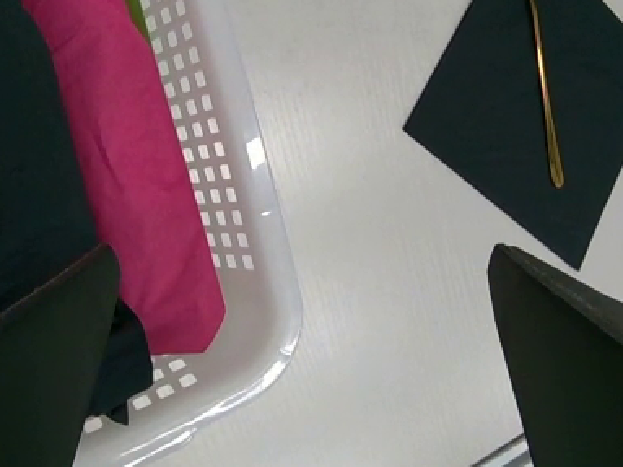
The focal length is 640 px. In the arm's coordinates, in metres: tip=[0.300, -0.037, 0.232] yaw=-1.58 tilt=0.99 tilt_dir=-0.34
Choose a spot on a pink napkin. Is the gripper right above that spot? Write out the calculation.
Pink napkin: pixel (126, 137)
Spot straight below the gripper: (160, 234)
Gap right in the image ≈ -0.015 m
Gap up in the image ≈ 0.041 m
Image right, in the arm's axes = (cos(yaw), sin(yaw)) = (cos(-1.58), sin(-1.58)) = (-0.009, -1.000)
Image up, in the arm's axes = (-sin(yaw), cos(yaw)) = (1.000, -0.009)
Move = gap right × image right + gap up × image up = -0.015 × (-0.009, -1.000) + 0.041 × (1.000, -0.009) = (0.041, 0.015) m
New position = tip + move = (0.300, -0.037) + (0.041, 0.015) = (0.341, -0.022) m
Distance to move = √(0.041² + 0.015²) = 0.044 m
Lined up (within 0.02 m)? 0.044 ≥ 0.02, so no
